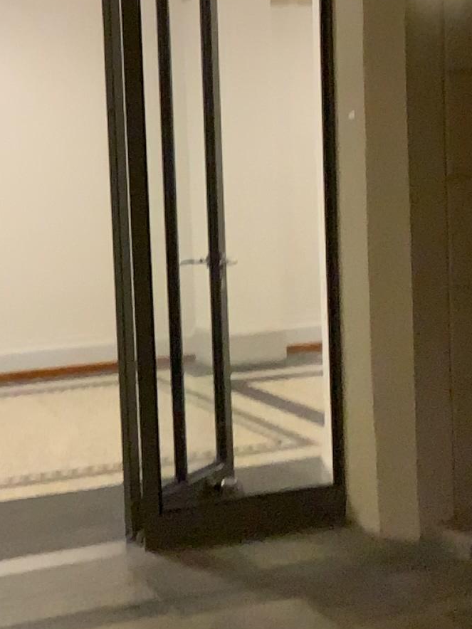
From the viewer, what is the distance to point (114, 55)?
4.17 meters

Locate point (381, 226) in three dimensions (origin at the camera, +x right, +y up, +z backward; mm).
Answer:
(551, 334, -4363)

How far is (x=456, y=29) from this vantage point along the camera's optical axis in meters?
4.33

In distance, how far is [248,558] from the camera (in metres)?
4.22

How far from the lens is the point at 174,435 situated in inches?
178

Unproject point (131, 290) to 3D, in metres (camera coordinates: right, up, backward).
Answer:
(-0.40, 0.09, -4.31)

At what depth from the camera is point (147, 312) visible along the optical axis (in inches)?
170

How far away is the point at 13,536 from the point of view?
4.41 metres

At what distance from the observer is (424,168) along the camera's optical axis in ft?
14.3

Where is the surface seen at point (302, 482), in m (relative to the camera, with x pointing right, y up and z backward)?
(0.27, -0.70, -4.81)

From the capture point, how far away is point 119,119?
4.18 meters

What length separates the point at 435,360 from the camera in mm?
4456
